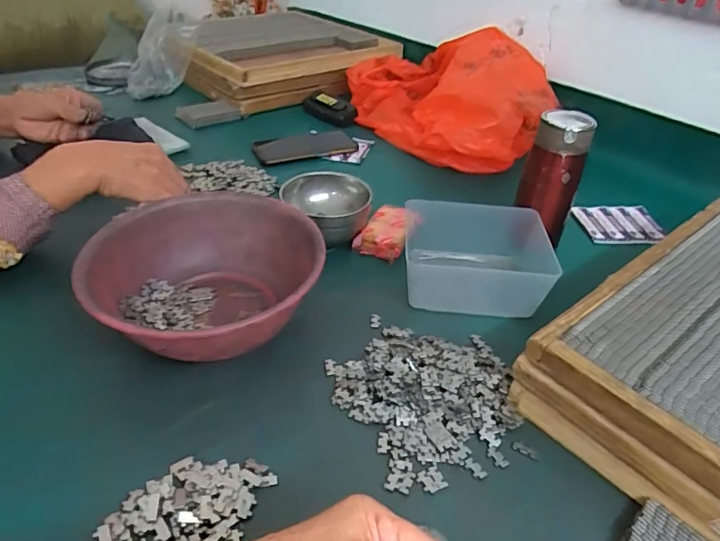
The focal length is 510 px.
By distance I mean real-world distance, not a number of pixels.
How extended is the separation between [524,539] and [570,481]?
66 millimetres

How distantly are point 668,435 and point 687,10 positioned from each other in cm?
63.5

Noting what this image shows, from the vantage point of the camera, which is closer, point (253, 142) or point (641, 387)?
point (641, 387)

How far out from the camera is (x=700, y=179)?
2.515ft

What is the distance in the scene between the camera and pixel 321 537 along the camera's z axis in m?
0.25

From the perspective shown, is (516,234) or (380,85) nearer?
(516,234)

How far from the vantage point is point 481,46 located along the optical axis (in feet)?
2.62

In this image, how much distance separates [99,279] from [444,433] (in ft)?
1.12

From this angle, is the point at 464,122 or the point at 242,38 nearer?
the point at 464,122

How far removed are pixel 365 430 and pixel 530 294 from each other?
0.740 feet

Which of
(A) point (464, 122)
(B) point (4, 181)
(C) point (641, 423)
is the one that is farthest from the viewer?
(A) point (464, 122)

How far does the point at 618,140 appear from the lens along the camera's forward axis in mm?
831

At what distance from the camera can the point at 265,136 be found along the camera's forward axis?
0.91 meters

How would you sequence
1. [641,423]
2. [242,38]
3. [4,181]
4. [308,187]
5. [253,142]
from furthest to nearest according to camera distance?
[242,38] → [253,142] → [308,187] → [4,181] → [641,423]

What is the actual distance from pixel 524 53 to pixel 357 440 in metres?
0.68

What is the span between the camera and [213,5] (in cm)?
145.6

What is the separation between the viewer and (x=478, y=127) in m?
0.73

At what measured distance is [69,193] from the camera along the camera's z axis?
55.4cm

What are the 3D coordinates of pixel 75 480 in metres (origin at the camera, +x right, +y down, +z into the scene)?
(-0.211, 0.155, 0.377)

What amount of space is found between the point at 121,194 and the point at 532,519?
0.52 metres

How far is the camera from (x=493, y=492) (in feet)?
1.24

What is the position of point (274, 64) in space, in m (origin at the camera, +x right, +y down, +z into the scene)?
(-0.162, -0.389, 0.962)

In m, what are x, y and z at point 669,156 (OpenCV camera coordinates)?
(0.481, -0.177, 0.788)
